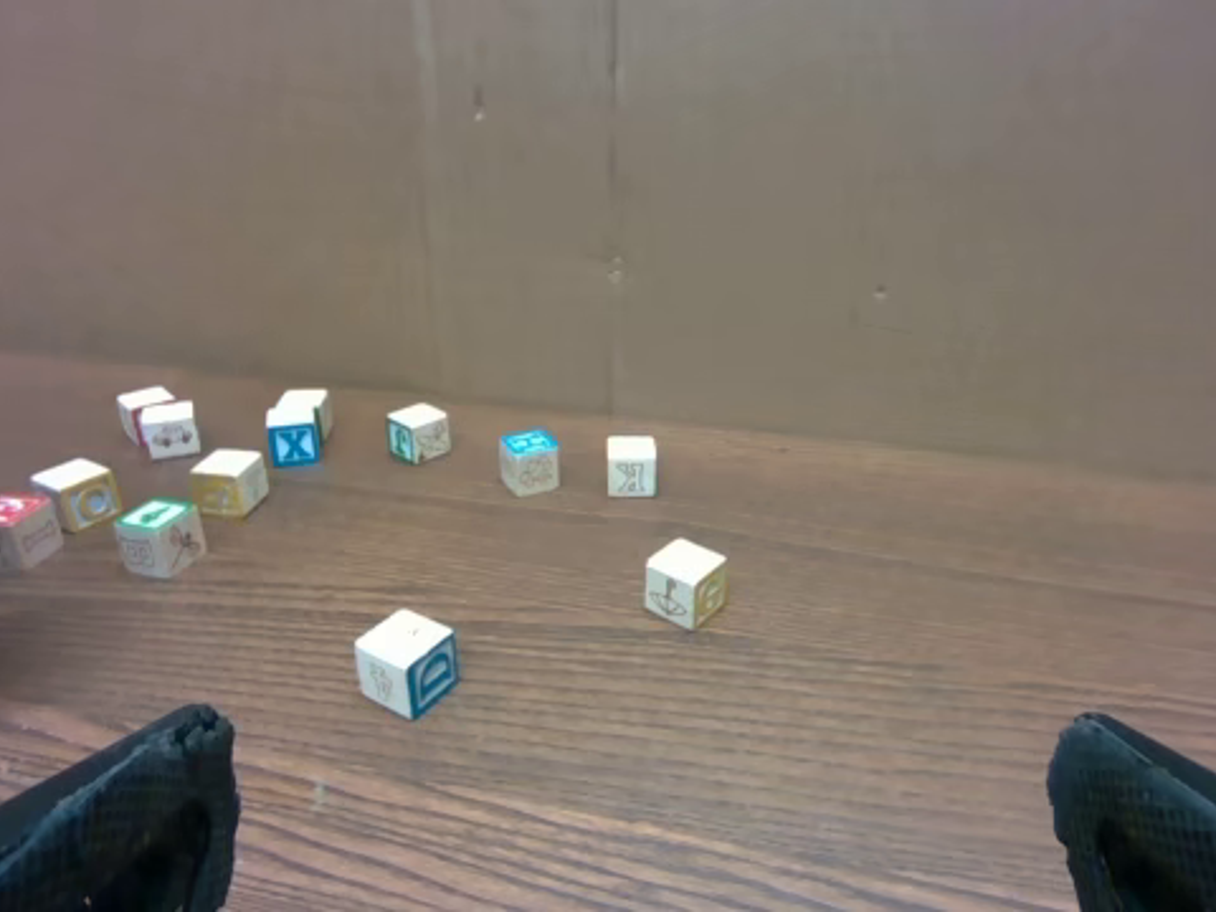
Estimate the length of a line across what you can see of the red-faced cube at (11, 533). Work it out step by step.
Actual size ≈ 4.1 cm
Edge pixels: (0, 495), (22, 568)
Apparent size = sqrt((22 - 0)^2 + (568 - 495)^2) = 76 px
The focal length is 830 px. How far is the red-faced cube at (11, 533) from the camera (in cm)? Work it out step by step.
Distance = focal length * actual size / apparent size = 830 * 4.1 / 76 = 44.8 cm
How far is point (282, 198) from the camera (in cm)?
64.7
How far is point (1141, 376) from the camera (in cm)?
56.1
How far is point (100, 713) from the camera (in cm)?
34.7
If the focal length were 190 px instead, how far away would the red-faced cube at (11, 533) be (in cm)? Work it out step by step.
Distance = focal length * actual size / apparent size = 190 * 4.1 / 76 = 10.2 cm
